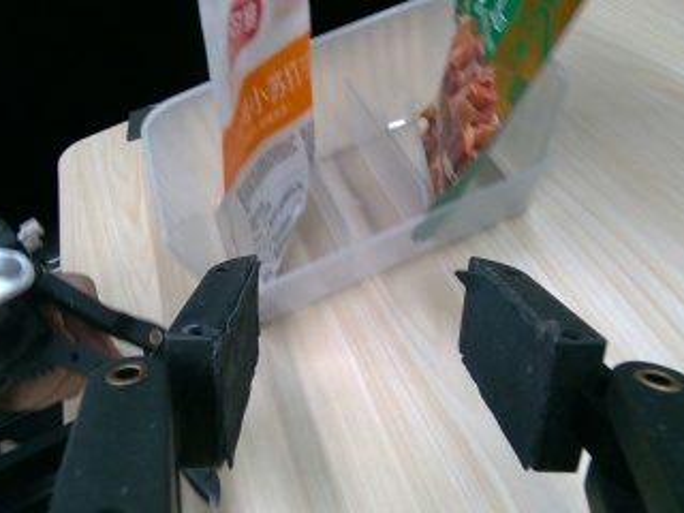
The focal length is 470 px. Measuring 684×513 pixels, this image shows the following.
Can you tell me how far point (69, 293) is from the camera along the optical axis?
0.174 m

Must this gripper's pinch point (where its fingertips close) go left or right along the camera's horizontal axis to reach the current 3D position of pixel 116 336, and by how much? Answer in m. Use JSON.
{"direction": "left", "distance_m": 0.092}

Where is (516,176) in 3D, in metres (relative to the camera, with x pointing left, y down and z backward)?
(-0.101, -0.047, -0.276)

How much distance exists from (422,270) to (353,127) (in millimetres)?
133

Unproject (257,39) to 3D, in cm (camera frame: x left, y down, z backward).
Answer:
(4.0, -10.2, -21.6)

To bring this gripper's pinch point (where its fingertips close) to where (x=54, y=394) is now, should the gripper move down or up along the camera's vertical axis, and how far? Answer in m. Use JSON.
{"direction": "down", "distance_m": 0.048}

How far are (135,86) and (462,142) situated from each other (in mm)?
848

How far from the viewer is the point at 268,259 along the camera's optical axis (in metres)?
0.276

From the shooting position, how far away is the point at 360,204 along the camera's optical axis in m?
0.350

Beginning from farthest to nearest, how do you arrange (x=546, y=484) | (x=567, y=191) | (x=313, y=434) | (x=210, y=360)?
(x=567, y=191) → (x=313, y=434) → (x=546, y=484) → (x=210, y=360)

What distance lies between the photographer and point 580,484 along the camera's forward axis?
230 mm

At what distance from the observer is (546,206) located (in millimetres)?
324

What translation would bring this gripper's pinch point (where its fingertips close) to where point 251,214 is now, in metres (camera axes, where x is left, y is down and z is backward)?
(0.053, -0.030, -0.143)

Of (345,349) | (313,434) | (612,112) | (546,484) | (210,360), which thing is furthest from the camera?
(612,112)

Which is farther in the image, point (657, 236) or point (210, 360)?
point (657, 236)

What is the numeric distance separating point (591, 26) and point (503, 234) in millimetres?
245

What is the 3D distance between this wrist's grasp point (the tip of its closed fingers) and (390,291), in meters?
0.196

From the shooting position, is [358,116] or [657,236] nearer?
[657,236]

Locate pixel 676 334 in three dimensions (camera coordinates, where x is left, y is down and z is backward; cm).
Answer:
(-18.2, 4.3, -26.3)

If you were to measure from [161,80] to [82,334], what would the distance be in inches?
34.71

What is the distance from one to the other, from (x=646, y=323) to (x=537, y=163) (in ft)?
0.356

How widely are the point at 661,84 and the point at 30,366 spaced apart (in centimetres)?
45.0

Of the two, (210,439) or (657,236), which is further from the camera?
(657,236)

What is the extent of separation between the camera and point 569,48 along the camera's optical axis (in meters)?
0.413

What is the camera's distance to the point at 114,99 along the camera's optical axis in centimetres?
90.4

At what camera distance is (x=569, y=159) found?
34.4 centimetres

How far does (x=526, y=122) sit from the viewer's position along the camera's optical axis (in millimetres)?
305
